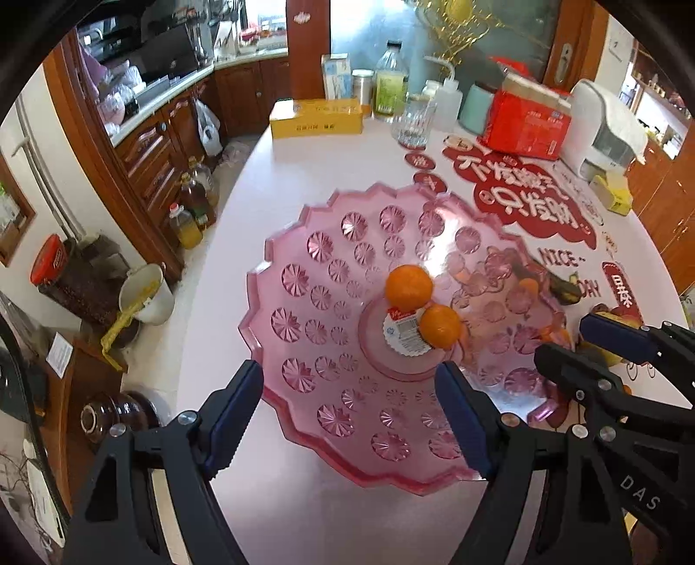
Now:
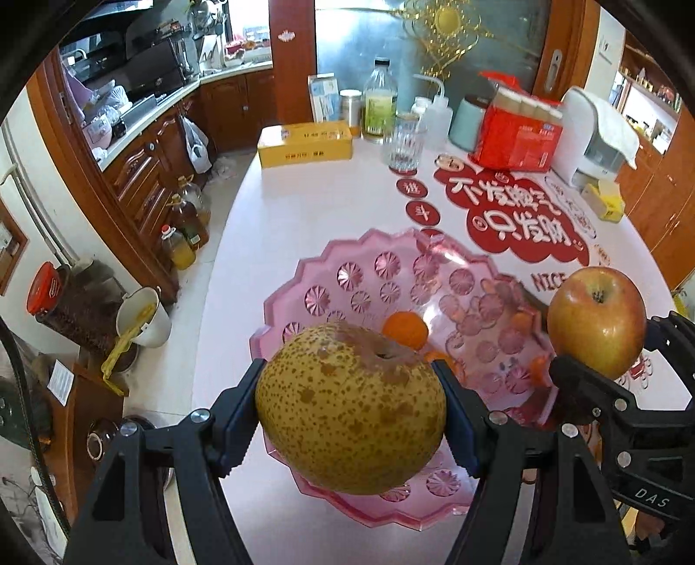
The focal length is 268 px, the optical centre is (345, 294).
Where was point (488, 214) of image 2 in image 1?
[495, 190]
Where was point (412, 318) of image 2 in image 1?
[417, 272]
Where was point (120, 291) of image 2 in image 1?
[125, 267]
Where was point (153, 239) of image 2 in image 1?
[160, 216]
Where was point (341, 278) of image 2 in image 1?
[345, 228]
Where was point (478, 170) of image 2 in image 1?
[486, 151]
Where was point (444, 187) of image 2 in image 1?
[452, 163]
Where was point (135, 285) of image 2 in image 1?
[141, 261]
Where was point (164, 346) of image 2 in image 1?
[165, 324]
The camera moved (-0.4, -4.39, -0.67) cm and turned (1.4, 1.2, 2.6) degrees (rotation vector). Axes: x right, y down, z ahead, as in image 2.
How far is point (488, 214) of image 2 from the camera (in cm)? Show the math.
Same point in image 1: (495, 190)
Lens distortion: too large to triangulate
Depth by eye: about 40.2 cm
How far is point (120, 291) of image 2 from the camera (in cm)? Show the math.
Same point in image 1: (125, 267)
Lens distortion: too large to triangulate
Depth by eye: about 92.7 cm
